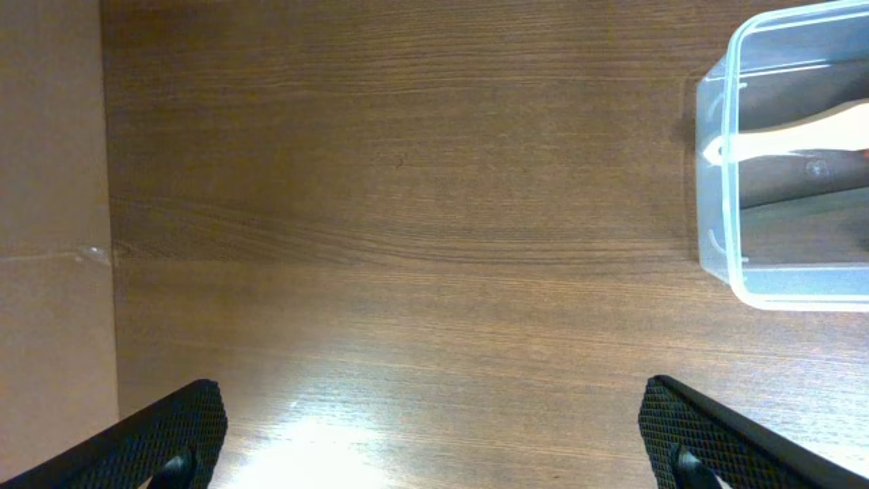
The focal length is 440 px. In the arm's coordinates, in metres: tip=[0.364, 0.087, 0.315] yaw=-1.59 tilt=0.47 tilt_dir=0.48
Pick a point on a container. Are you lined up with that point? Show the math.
Container: pixel (782, 203)
Going straight down, the gripper lands at: (517, 267)
Offset right in the image ≈ 0.214 m
Offset up in the image ≈ 0.060 m
Image right, in the arm's axes = (cos(yaw), sin(yaw)) = (cos(-1.59), sin(-1.59)) = (-0.019, -1.000)
Image up, in the arm's axes = (-sin(yaw), cos(yaw)) = (1.000, -0.019)
Move = offset right * image right + offset up * image up = 0.214 * (-0.019, -1.000) + 0.060 * (1.000, -0.019) = (0.056, -0.215) m
New position = tip + move = (0.364, 0.087) + (0.056, -0.215) = (0.420, -0.128) m
Length of the move = sqrt(0.056^2 + (-0.215)^2) = 0.222 m
Lined up (within 0.02 m)? 0.222 >= 0.02, so no
